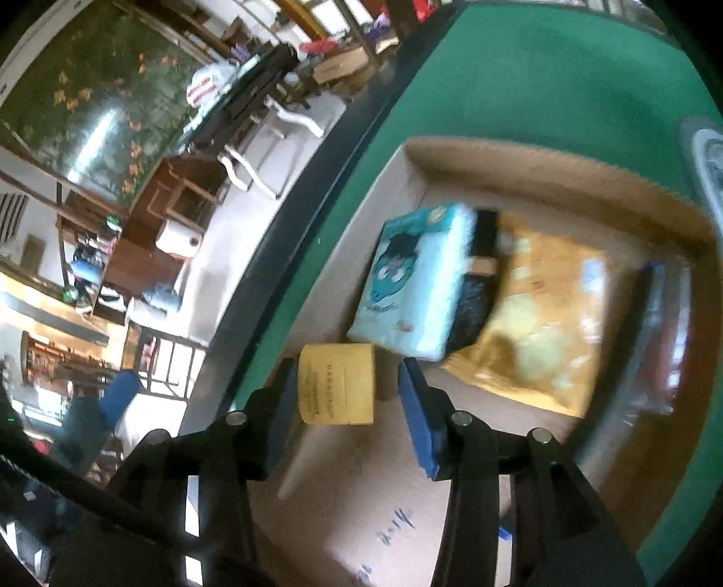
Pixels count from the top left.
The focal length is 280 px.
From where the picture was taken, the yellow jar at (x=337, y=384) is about thirteen centimetres away.
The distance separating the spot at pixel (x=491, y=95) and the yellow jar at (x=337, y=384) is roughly twenty-five centimetres.
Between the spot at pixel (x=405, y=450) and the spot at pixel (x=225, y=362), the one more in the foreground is the spot at pixel (x=405, y=450).
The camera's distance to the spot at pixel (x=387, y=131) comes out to twenty-two centimetres.
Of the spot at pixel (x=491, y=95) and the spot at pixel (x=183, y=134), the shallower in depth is the spot at pixel (x=491, y=95).
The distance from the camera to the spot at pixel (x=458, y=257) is thirteen centimetres.
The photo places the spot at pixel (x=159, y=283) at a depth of two hundred nine centimetres.
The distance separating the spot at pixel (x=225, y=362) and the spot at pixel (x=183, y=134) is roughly one hundred seventy-three centimetres.
